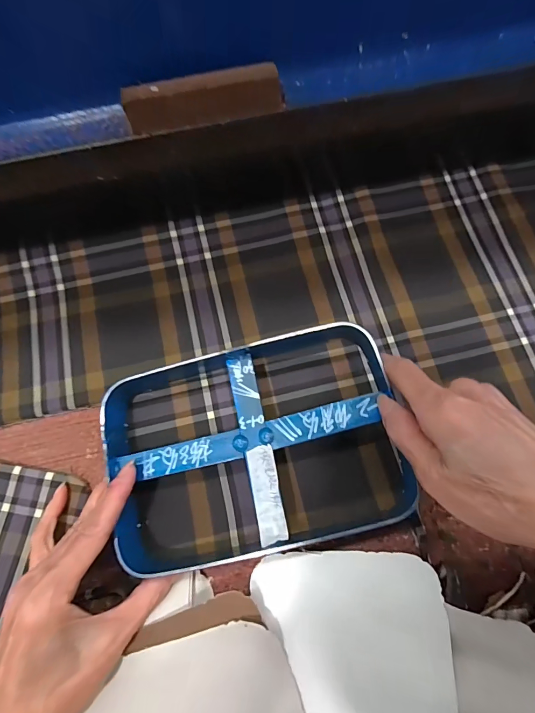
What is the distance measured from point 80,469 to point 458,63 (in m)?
0.402

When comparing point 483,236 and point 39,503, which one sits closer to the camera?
point 39,503

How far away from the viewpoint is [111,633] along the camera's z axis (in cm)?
21.1

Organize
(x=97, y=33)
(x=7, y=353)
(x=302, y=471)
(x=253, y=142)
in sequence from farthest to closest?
(x=97, y=33) → (x=7, y=353) → (x=302, y=471) → (x=253, y=142)

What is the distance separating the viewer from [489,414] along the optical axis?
0.186 metres

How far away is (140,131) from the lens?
0.221m

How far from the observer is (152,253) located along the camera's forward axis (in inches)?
12.93

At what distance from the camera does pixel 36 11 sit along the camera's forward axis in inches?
18.83

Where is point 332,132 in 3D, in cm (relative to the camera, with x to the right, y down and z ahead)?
(4.7, -16.1, 25.2)

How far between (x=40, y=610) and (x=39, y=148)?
271mm

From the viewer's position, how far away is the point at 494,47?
0.772ft

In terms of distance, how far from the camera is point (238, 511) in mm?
265

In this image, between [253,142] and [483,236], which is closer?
[253,142]

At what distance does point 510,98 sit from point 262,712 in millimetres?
447

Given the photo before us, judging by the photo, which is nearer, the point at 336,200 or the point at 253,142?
the point at 253,142

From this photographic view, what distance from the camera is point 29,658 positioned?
7.38 inches

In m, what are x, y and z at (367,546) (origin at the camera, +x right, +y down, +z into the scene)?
(0.075, 0.143, 0.264)

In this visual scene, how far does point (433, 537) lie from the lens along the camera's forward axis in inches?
10.38

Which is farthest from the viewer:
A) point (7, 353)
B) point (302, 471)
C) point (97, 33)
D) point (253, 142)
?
point (97, 33)

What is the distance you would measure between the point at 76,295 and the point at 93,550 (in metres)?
0.218

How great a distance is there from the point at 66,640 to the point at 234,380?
0.583 feet

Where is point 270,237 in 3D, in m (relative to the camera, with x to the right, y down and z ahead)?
(0.003, -0.112, 0.332)

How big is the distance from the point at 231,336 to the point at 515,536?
22.9cm
